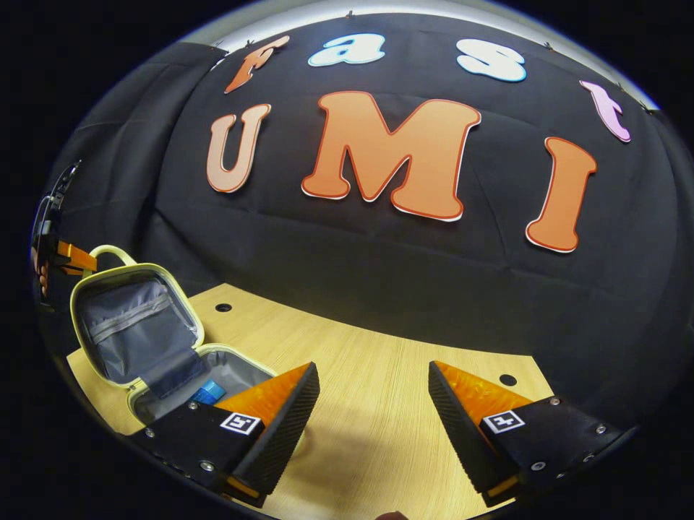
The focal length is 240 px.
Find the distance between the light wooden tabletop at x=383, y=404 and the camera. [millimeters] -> 367 mm
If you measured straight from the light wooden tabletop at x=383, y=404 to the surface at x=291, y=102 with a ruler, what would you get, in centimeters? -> 80.9 cm
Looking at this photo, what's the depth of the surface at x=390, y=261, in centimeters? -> 51.2 cm
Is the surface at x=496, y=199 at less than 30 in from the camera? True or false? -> True
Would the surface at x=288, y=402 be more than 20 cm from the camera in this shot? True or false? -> False
